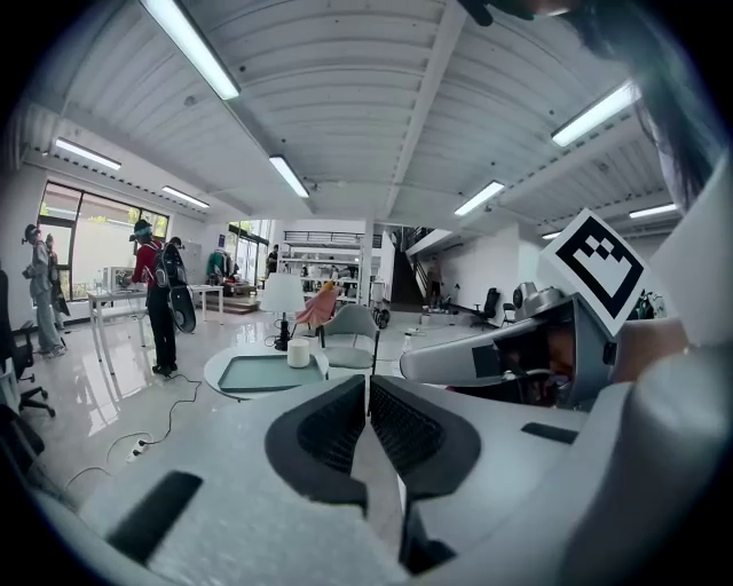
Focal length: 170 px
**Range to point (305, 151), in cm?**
206.2 centimetres

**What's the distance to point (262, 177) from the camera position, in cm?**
263.7 centimetres

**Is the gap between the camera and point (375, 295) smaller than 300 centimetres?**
no

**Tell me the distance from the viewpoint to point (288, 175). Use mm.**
2153 millimetres

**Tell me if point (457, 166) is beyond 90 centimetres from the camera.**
yes

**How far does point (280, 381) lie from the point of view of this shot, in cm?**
49.3 centimetres

